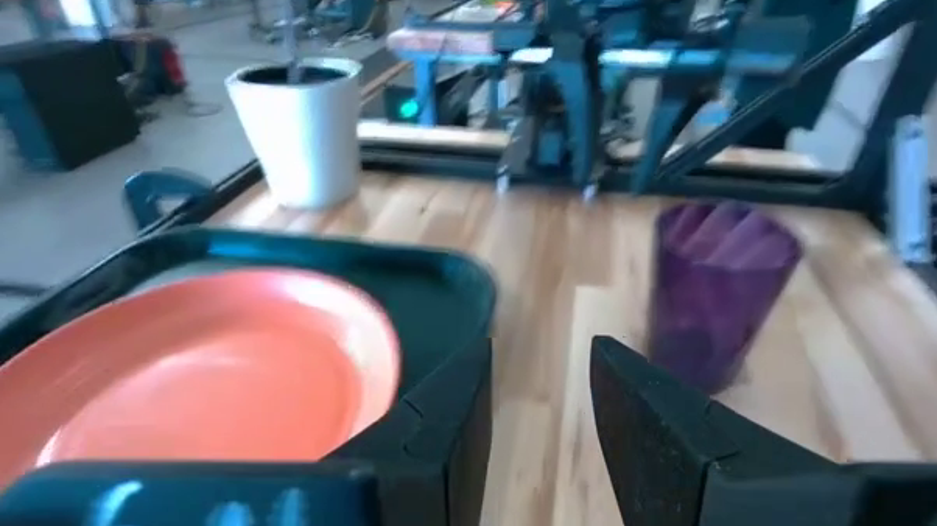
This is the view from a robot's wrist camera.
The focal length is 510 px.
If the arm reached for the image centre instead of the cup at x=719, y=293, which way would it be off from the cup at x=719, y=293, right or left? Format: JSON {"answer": "left"}
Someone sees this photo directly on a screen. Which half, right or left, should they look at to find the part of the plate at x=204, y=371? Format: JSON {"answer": "left"}
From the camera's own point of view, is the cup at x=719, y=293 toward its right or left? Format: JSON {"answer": "right"}
